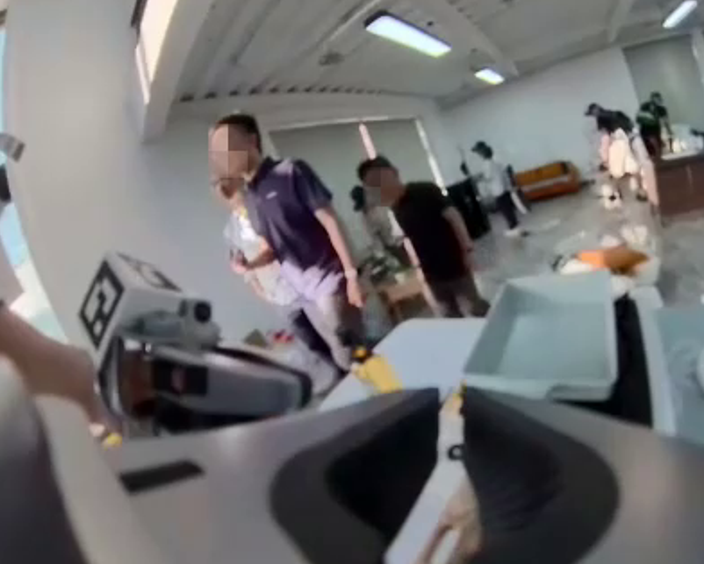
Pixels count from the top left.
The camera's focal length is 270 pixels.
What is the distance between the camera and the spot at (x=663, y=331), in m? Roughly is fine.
0.23 metres.
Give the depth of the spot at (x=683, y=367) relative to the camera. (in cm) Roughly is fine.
18 centimetres.
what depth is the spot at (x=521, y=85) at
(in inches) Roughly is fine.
144 inches.
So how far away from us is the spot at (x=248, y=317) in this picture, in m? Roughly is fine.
2.71 metres.
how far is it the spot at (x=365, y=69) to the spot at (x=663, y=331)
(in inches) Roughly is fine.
155 inches.
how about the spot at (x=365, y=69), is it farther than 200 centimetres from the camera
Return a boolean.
True
